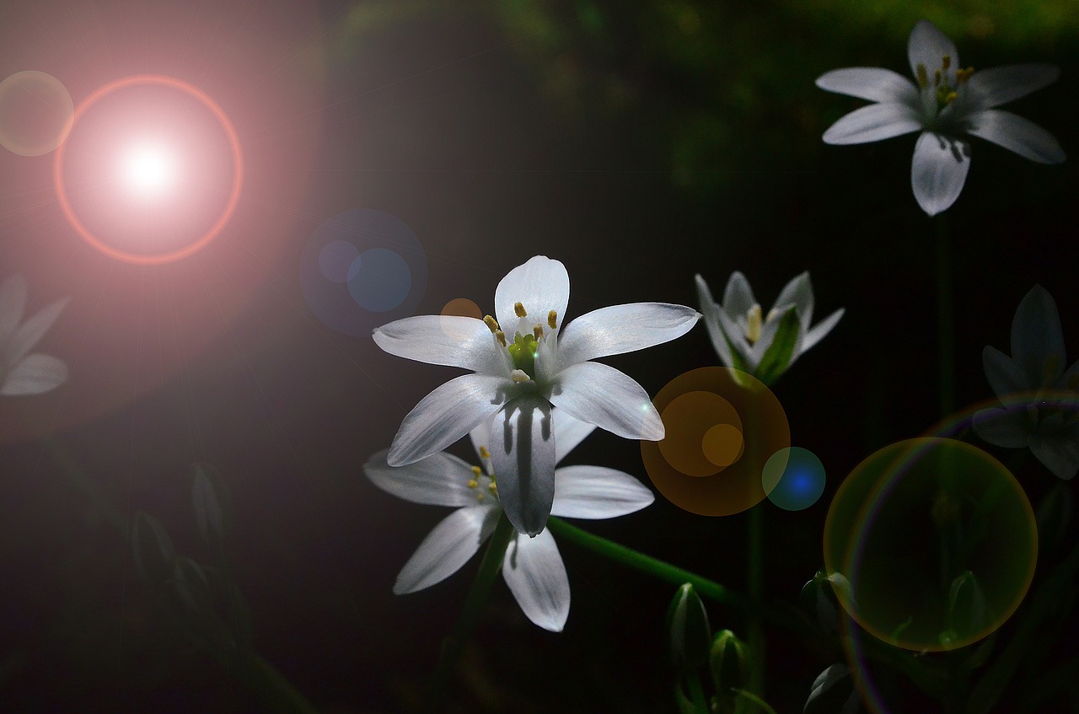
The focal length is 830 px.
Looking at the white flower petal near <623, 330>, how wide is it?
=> 0.6 centimetres
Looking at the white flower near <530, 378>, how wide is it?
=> 4.0 centimetres
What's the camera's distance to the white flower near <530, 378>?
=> 10.6 centimetres
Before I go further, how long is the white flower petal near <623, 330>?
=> 1.8 centimetres
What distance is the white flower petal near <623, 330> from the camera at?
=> 10.1 centimetres
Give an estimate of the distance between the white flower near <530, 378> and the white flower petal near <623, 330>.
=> 1.4 centimetres
